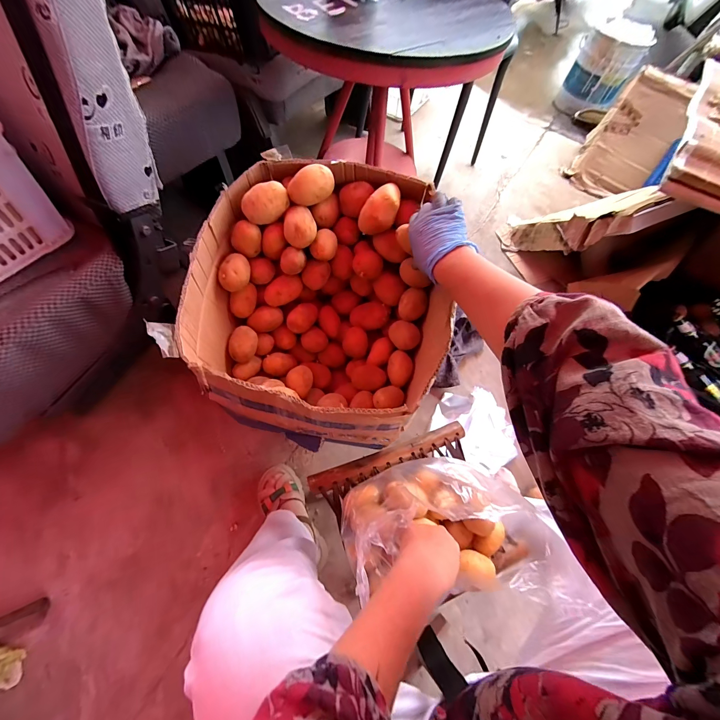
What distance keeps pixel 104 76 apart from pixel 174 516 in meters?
0.884

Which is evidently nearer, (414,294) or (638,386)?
(638,386)

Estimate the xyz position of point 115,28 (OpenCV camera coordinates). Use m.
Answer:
(-0.579, -0.787, 0.740)

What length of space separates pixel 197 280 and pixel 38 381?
33.4 cm

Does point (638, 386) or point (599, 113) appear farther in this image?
point (599, 113)

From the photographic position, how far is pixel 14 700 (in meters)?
0.657

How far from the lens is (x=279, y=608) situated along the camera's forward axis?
325 millimetres

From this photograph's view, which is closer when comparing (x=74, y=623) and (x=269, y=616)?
(x=269, y=616)

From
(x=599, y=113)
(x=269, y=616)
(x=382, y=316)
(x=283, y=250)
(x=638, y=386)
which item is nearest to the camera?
(x=638, y=386)

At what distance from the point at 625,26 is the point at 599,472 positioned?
2041 millimetres

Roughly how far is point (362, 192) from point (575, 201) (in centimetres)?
120.9

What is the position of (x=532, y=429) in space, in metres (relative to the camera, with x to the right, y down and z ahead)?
(0.149, 0.060, 0.270)

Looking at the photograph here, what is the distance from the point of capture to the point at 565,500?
0.262 m

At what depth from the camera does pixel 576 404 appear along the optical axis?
0.238m

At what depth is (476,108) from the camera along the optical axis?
122.4 centimetres

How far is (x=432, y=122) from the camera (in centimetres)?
148.4

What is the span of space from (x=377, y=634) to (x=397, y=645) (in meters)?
0.020

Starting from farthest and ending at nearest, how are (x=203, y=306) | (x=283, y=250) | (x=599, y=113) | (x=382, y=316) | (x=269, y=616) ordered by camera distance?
1. (x=599, y=113)
2. (x=382, y=316)
3. (x=283, y=250)
4. (x=203, y=306)
5. (x=269, y=616)

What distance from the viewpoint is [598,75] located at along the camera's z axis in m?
1.372

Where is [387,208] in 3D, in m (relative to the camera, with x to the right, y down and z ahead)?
(0.043, -0.242, 0.497)

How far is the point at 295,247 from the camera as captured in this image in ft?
1.682

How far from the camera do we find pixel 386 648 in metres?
0.285

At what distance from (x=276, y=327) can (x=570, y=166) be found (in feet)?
4.997
